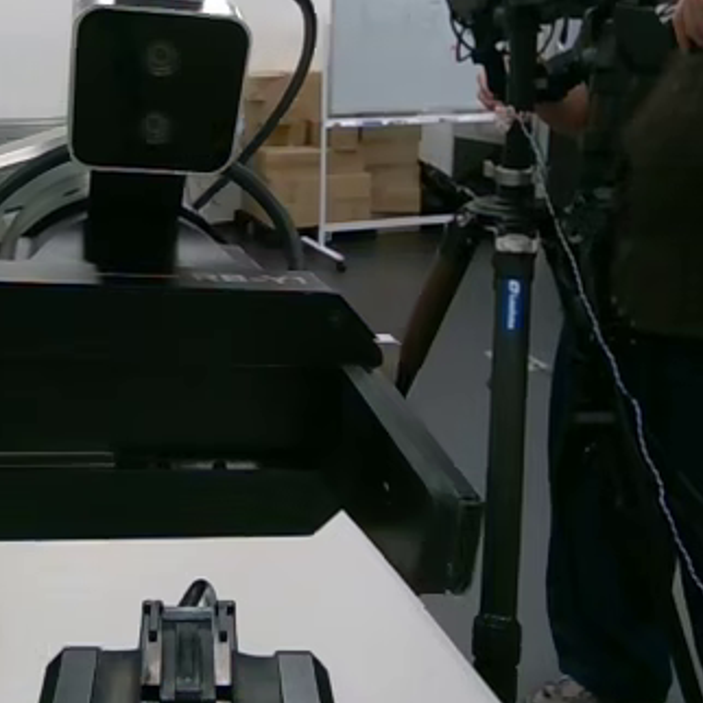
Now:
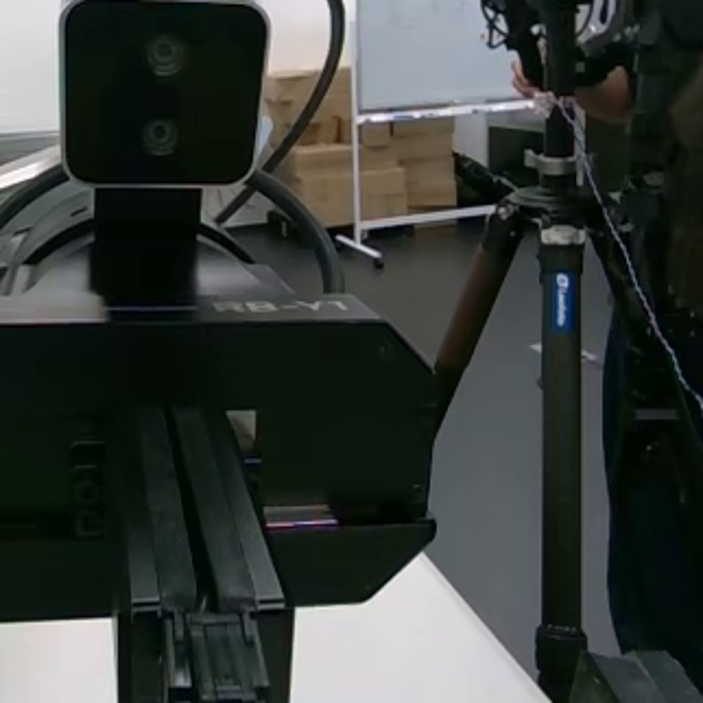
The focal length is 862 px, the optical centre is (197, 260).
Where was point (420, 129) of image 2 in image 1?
[387, 136]
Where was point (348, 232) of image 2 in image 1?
[313, 234]
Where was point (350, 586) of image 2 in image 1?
[298, 521]
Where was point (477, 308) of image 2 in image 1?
[432, 311]
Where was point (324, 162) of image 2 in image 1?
[292, 163]
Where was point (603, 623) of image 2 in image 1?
[539, 617]
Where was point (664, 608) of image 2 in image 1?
[598, 606]
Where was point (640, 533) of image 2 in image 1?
[578, 533]
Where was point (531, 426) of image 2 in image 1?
[482, 431]
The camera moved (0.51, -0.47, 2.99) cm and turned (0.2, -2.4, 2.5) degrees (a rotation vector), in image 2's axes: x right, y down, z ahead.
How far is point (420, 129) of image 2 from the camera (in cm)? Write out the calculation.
Same point in image 1: (387, 136)
Lens distortion: small
Without the rotation = (387, 136) rotated by (-0.2, 2.4, -2.5) degrees = (420, 129)
Disparity in x = 420 − 420 = 0 px, too small to triangulate
Depth by eye ≈ 506.9 cm
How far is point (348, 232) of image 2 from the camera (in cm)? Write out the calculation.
Same point in image 1: (313, 234)
Lens distortion: small
Without the rotation = (313, 234) rotated by (-0.2, 2.4, -2.5) degrees = (349, 231)
Disparity in x = 349 − 348 = 1 px, too small to triangulate
Depth by eye ≈ 508.2 cm
